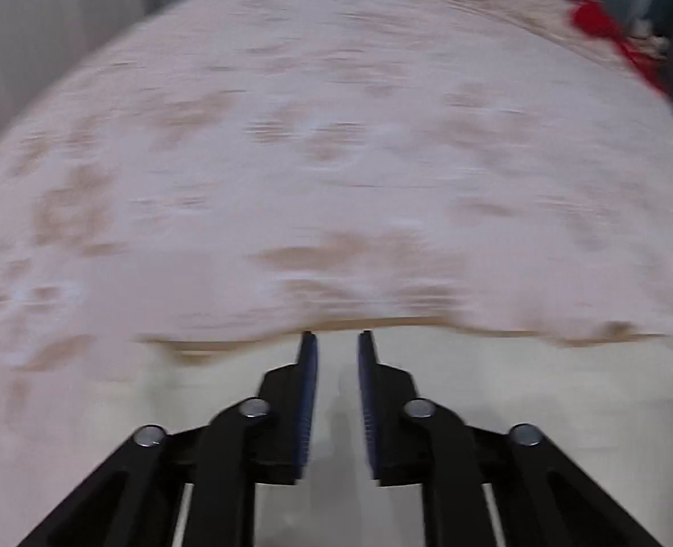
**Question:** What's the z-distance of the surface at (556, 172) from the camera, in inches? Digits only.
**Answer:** 13.8

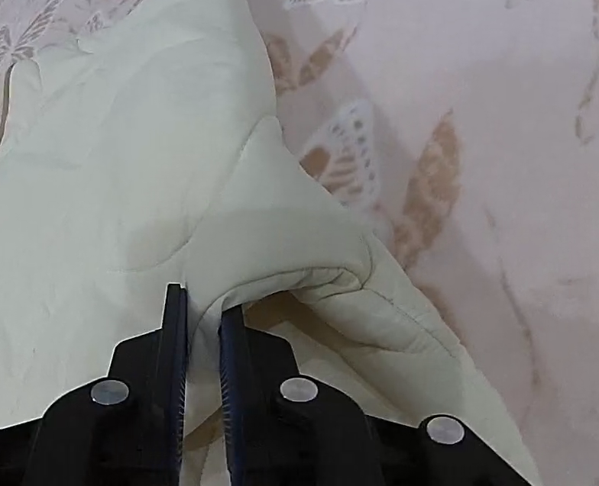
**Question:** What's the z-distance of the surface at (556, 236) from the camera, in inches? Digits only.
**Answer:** 5.7

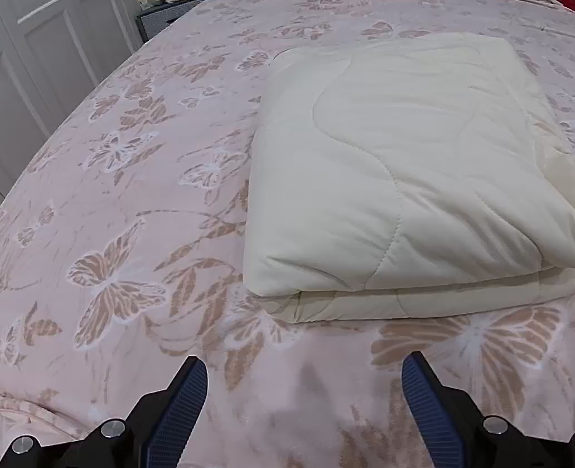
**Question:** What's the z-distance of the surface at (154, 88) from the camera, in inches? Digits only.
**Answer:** 22.6

